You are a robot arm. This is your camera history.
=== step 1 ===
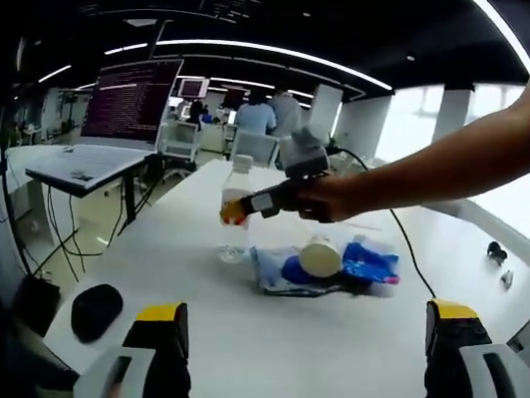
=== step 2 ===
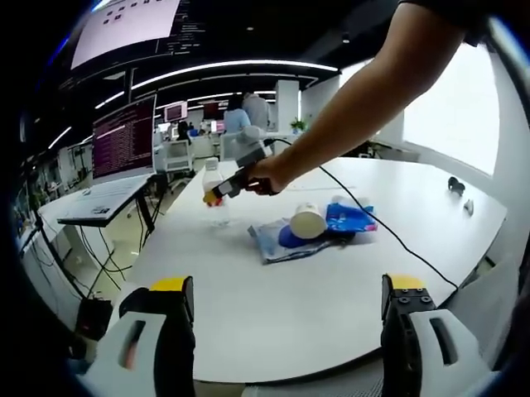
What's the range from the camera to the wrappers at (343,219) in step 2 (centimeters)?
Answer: 40.1 centimetres.
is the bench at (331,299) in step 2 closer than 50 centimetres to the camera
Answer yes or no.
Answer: Yes.
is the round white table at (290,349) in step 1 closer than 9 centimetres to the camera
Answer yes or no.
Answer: No.
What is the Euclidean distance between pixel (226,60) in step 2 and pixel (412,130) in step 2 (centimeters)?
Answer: 421.0 centimetres.
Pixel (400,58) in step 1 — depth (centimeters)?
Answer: 256.6 centimetres.
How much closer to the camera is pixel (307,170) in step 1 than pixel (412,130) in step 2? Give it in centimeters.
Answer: 181.3 centimetres.
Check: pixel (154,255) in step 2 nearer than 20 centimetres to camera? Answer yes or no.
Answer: No.
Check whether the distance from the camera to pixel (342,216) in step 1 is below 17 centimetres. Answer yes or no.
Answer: No.
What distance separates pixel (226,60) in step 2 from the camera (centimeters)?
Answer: 295.9 centimetres.
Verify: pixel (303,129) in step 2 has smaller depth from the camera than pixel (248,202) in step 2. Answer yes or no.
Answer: No.
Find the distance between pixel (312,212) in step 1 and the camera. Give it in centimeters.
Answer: 32.1 centimetres.
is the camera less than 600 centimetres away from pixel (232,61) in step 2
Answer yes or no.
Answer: Yes.
